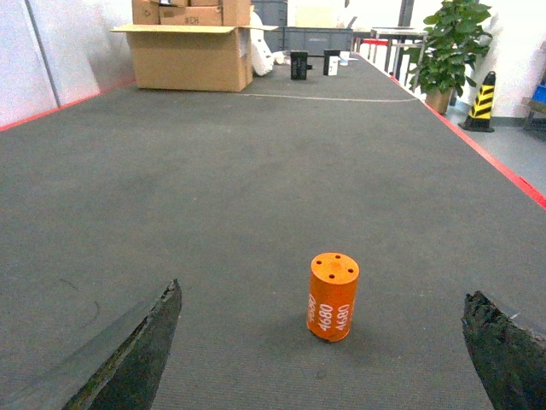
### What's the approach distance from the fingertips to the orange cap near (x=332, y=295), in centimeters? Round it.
15 centimeters

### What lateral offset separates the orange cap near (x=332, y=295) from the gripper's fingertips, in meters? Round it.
right by 0.04 meters

